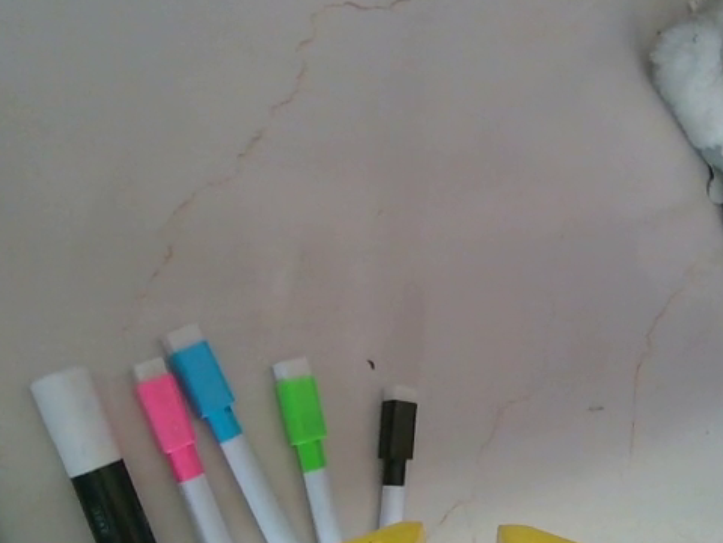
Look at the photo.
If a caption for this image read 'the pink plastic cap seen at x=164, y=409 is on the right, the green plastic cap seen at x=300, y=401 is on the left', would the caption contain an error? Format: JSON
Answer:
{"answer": "yes"}
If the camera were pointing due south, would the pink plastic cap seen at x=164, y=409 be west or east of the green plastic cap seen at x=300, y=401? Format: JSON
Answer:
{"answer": "east"}
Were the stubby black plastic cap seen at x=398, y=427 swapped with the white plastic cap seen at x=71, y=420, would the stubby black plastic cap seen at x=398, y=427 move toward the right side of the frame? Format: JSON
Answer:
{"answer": "no"}
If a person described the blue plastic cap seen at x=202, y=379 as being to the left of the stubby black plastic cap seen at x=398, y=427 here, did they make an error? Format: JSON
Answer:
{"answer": "no"}
